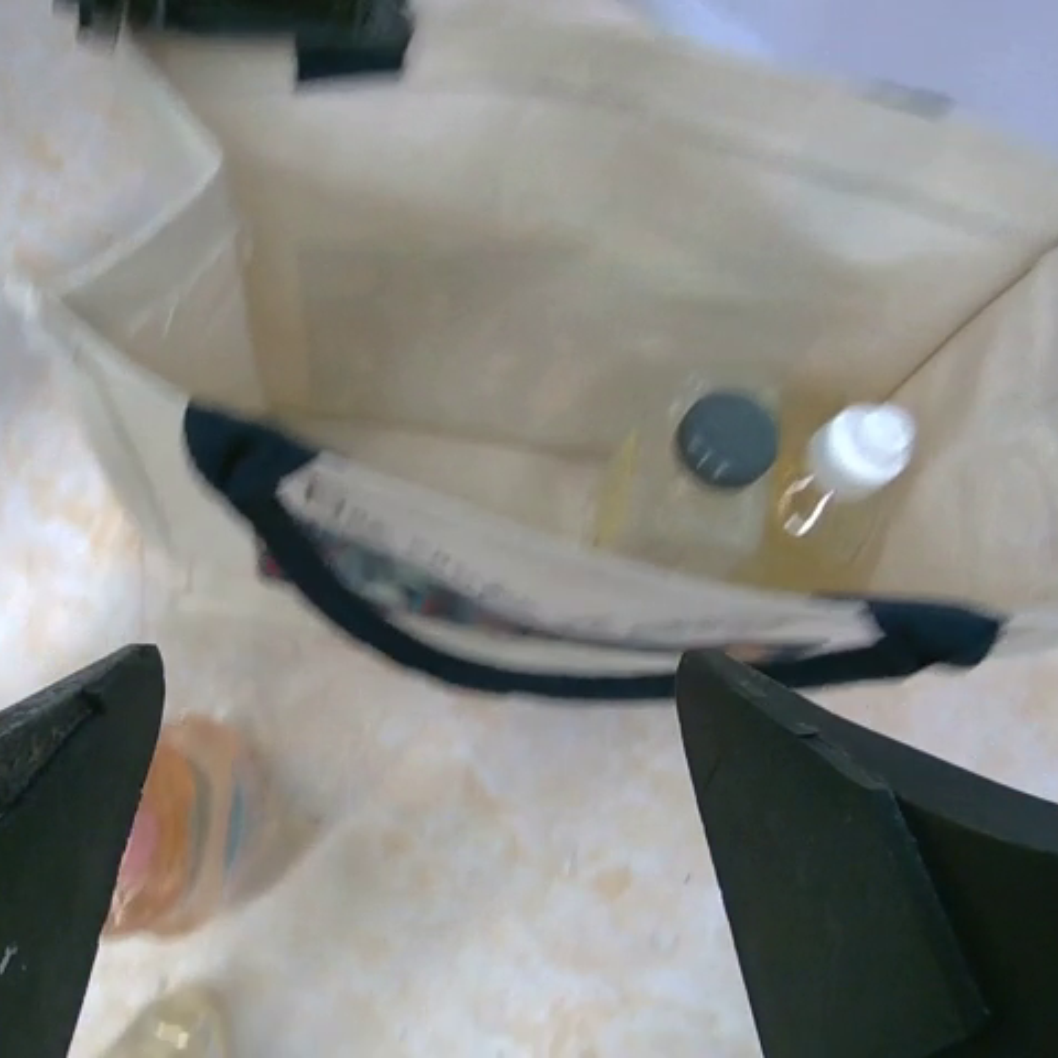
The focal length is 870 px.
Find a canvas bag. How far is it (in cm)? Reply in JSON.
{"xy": [422, 285], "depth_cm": 37.1}
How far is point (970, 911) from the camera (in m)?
0.069
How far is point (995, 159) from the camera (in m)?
0.277
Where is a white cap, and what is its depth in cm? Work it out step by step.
Pixel: (862, 450)
Edge pixels: (821, 483), (907, 412)
Apparent size = √((907 − 821)² + (483 − 412)²) = 112 px
Real size ≈ 3.9 cm
Distance from the camera = focal length × real size ÷ apparent size = 870 × 3.9 ÷ 112 = 30.3 cm
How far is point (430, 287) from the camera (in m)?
0.373
